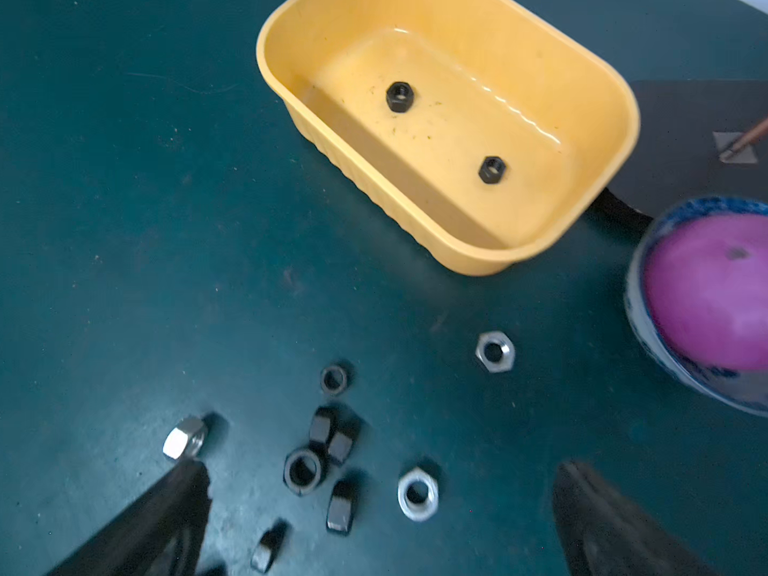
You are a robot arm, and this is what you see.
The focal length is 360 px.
Suppose the lens is sharp at the distance of the black nut near (397, 94). Is the purple ball blurry from being in front of the focus or behind the focus?
Answer: in front of the focus
A rangefinder aimed at the black nut near (397, 94) accidentally measured the purple ball instead. Is the resulting reading for the black nut near (397, 94) too high or too low?
Answer: too low
In a left-right flipped copy of this picture, which side would the purple ball be on relative to the black nut near (397, 94), left or right?
Answer: left
To push the black nut near (397, 94) toward the purple ball, which side of the black nut near (397, 94) does my hand go on, left or right, from the camera's view?
Answer: left
In the unaltered camera image, is the small silver nut near (494, 351) to the left or right of the gripper?
Answer: right
